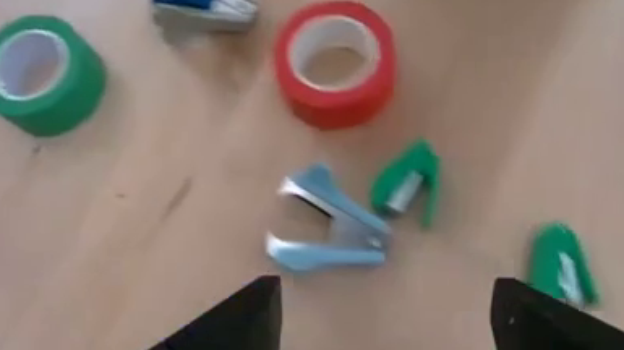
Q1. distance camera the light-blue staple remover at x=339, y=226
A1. roughly 240 mm

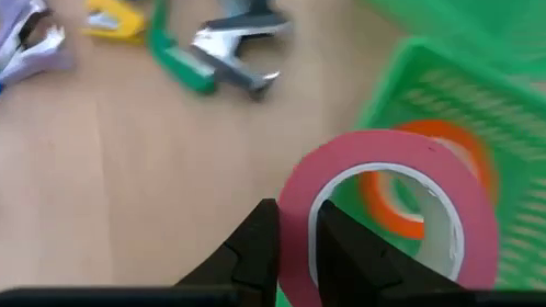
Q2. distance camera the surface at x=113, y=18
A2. roughly 206 mm

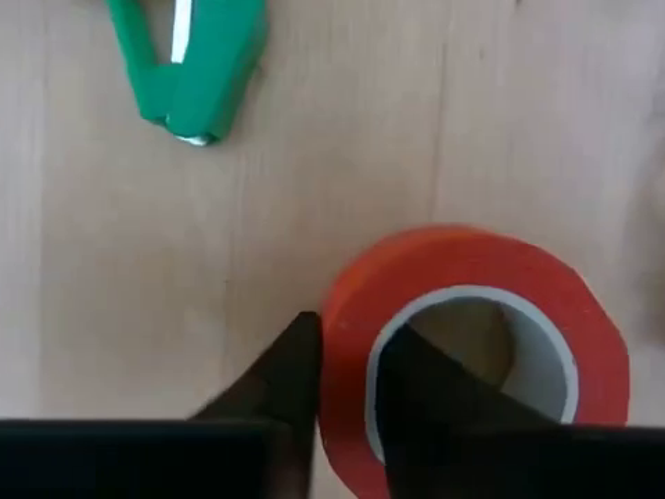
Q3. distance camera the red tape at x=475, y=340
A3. roughly 118 mm

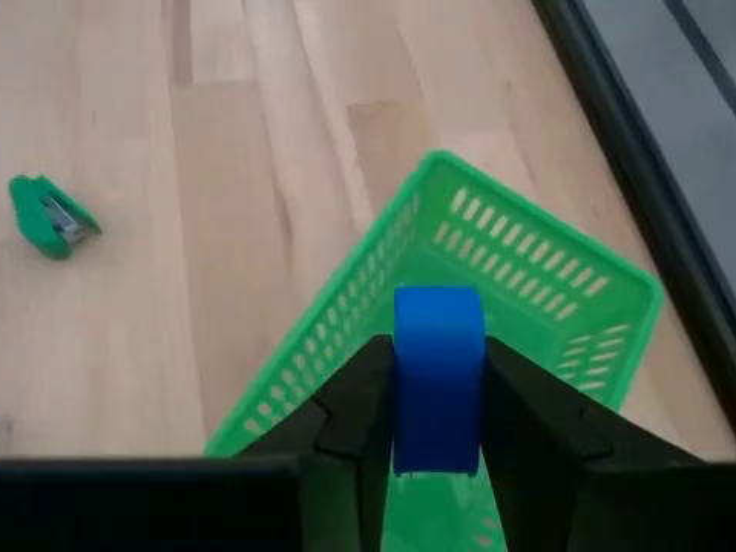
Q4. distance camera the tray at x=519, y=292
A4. roughly 241 mm

